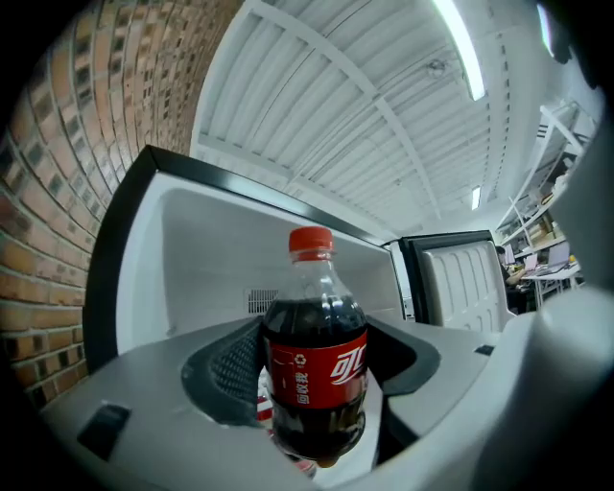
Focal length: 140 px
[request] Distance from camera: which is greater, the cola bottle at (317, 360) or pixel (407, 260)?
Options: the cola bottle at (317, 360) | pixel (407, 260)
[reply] pixel (407, 260)
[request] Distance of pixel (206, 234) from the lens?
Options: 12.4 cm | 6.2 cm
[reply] 12.4 cm
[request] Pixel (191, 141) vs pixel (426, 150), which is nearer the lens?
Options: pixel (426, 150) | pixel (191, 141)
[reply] pixel (191, 141)
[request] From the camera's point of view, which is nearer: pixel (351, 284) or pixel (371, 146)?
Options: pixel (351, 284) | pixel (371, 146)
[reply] pixel (351, 284)
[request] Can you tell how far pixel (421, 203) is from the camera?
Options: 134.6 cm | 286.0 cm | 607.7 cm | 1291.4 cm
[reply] 286.0 cm
